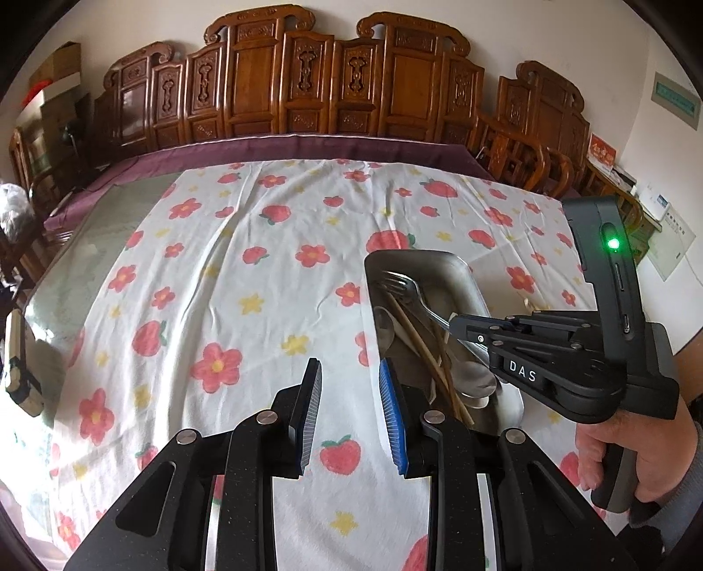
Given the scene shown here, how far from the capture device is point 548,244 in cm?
44.2

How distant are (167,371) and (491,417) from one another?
0.34 metres

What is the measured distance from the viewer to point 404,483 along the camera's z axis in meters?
0.19

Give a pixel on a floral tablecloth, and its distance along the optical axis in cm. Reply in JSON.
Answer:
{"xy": [220, 272], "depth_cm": 32.0}

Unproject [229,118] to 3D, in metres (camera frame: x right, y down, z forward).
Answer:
(-0.558, -0.824, 0.940)

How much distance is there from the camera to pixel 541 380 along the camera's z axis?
3.99 inches

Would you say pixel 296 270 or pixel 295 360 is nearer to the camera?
pixel 295 360

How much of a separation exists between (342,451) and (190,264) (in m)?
0.30

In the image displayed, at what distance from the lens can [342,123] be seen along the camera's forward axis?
3.320 ft

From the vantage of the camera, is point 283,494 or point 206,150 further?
point 206,150

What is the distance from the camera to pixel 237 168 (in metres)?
0.52

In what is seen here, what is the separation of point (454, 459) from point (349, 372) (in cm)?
19.7

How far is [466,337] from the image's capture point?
19.4 cm

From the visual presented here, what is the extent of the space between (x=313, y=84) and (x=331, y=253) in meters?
1.02

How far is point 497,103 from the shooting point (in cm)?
92.7

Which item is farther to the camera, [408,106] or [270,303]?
[408,106]

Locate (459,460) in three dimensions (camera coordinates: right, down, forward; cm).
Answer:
(3.0, 4.4, 6.1)

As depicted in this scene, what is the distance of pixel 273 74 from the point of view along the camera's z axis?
83.5 cm
